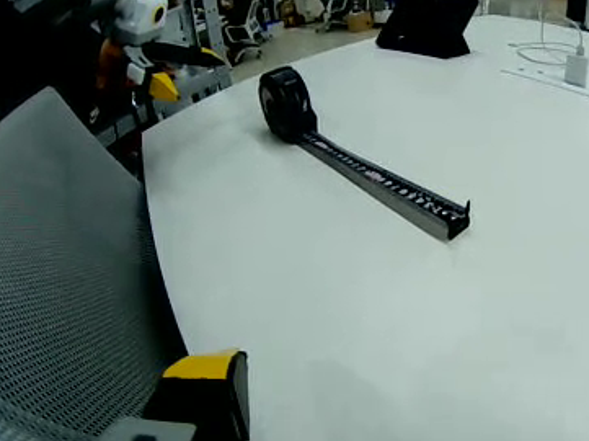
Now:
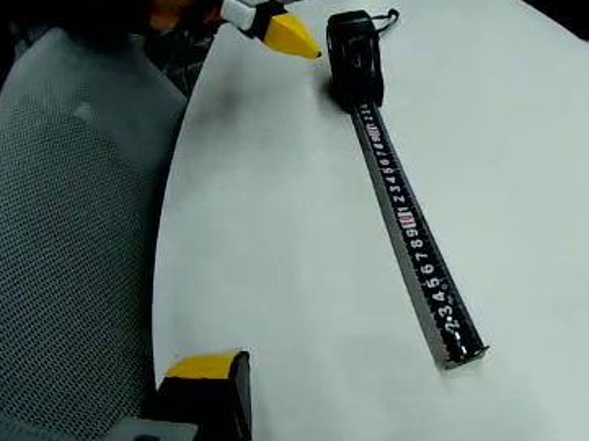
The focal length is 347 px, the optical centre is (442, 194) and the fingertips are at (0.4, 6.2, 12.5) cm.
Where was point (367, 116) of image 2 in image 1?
[312, 139]
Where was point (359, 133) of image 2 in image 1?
[311, 151]
